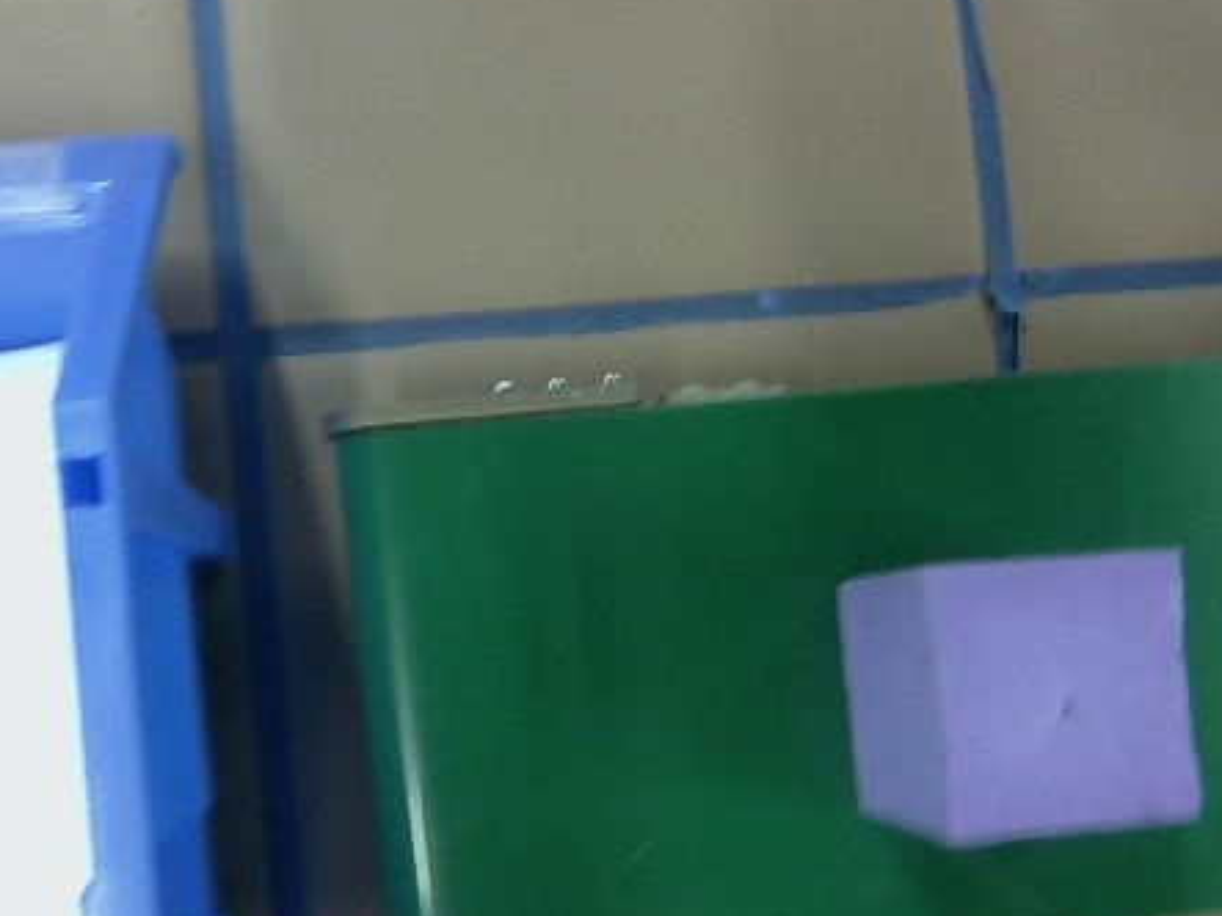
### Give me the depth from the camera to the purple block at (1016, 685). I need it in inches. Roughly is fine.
Depth: 11 in.

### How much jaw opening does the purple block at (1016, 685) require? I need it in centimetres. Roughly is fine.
8 cm, roughly.

